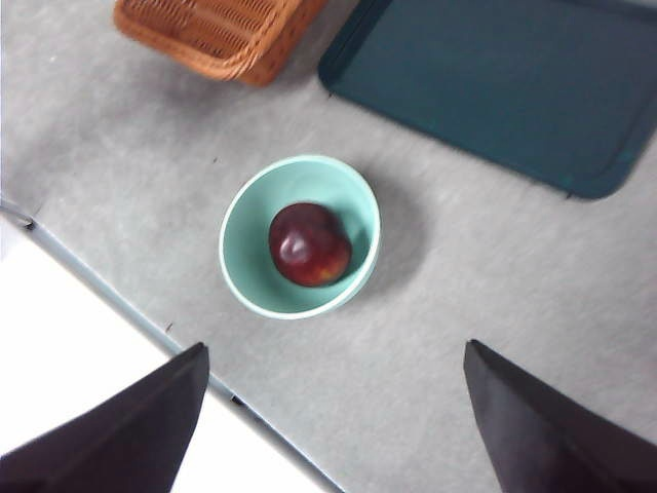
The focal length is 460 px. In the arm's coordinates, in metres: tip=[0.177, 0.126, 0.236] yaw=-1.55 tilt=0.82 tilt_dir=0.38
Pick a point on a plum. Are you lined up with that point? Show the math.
Plum: at (309, 243)
Going straight down, the gripper lands at: (447, 402)
Gap right in the picture ≈ -0.076 m
Gap up in the picture ≈ 0.100 m
Picture right, in the arm's axes = (cos(yaw), sin(yaw)) = (cos(-1.55), sin(-1.55)) = (0.021, -1.000)
Picture up, in the arm's axes = (-sin(yaw), cos(yaw)) = (1.000, 0.021)
Move = gap right * picture right + gap up * picture up = -0.076 * (0.021, -1.000) + 0.100 * (1.000, 0.021) = (0.098, 0.078) m
Target = tip + move = (0.177, 0.126) + (0.098, 0.078) = (0.275, 0.204) m
Distance to move = sqrt(0.098^2 + 0.078^2) = 0.125 m
Lined up (within 0.02 m)? 0.125 >= 0.02, so no
